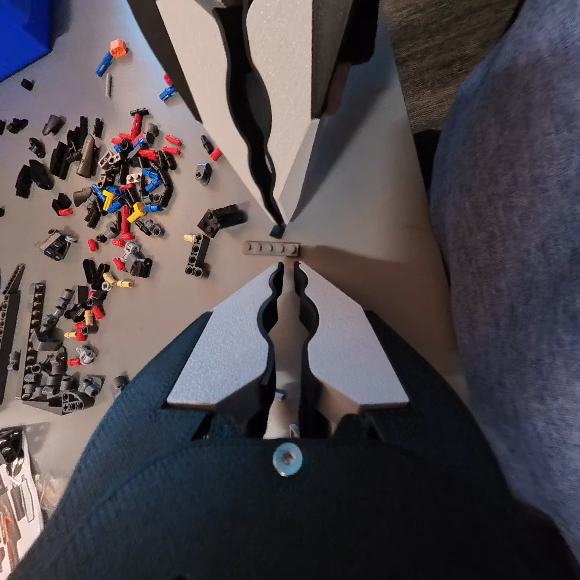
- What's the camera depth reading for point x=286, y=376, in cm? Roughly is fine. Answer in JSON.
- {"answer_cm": 15}
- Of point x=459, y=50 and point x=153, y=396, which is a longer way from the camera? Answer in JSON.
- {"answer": "point x=459, y=50"}
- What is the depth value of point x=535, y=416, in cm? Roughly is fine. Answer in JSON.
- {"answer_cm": 8}
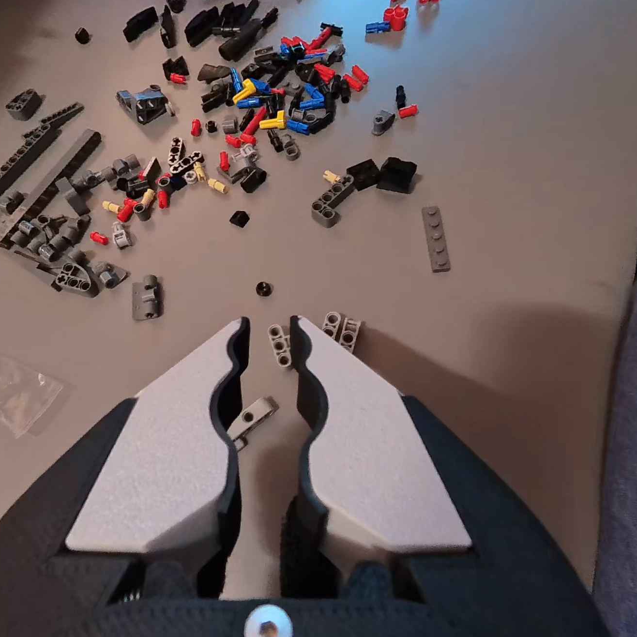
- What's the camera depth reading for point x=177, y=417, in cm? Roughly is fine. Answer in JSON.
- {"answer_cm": 8}
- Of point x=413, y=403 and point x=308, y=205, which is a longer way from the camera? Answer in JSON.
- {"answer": "point x=308, y=205"}
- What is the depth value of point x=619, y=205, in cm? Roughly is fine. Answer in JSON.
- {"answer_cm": 23}
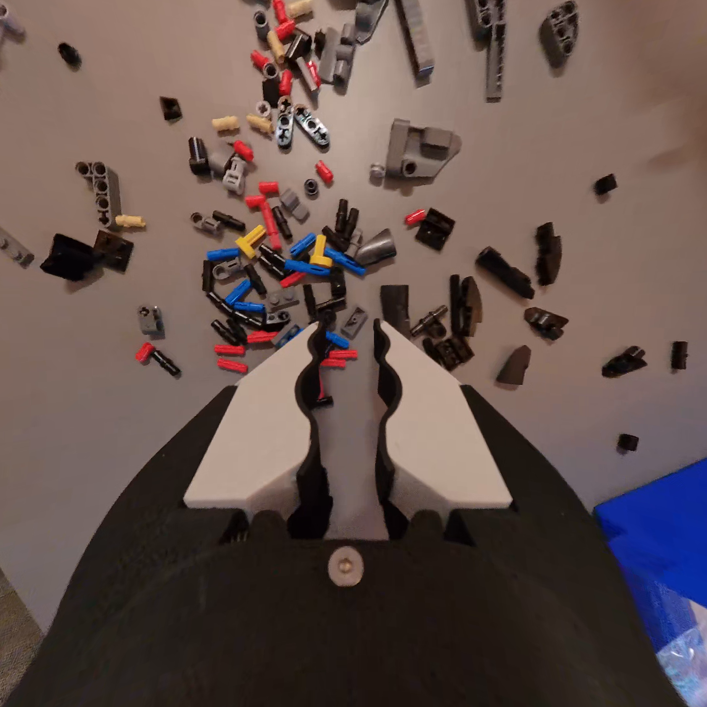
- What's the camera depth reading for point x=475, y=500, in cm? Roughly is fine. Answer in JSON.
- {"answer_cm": 6}
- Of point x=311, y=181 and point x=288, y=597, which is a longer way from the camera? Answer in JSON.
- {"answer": "point x=311, y=181"}
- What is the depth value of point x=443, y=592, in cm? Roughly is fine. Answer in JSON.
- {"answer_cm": 5}
